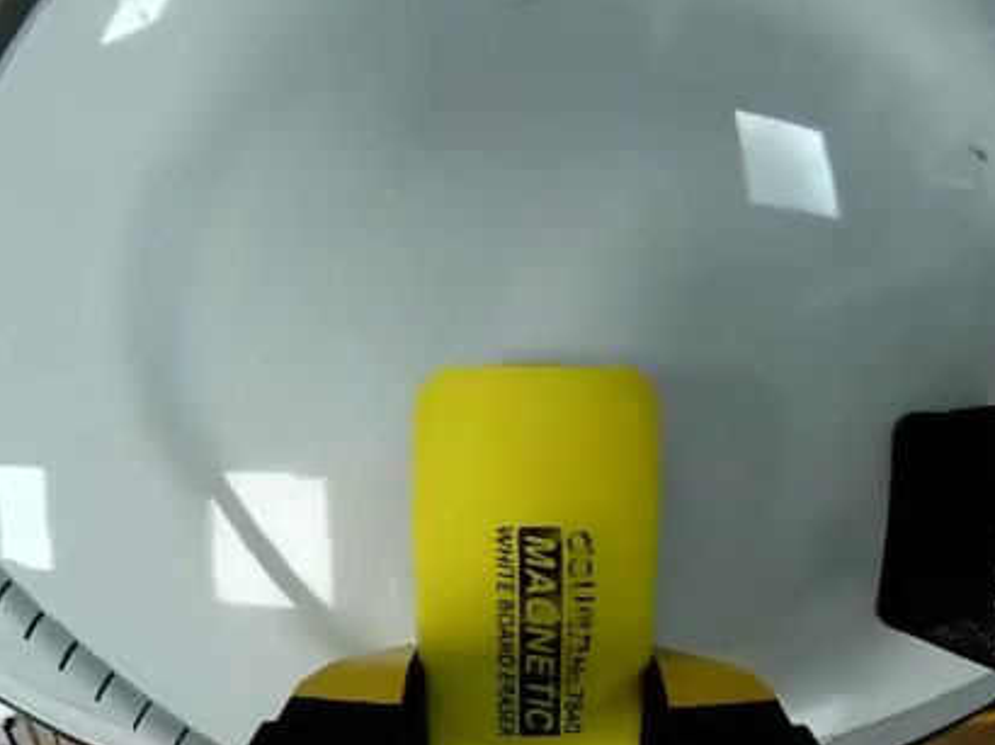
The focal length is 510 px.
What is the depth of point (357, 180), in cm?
12.7
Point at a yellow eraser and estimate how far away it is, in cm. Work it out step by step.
Position in the image: (535, 457)
Opposite edges: (418, 604), (654, 604)
Apparent size = 654 - 418 = 236 px
Physical size ≈ 4.4 cm
Depth = focal length · physical size / apparent size = 510 · 4.4 / 236 = 9.5 cm
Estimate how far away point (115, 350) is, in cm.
12.0
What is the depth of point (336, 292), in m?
0.126
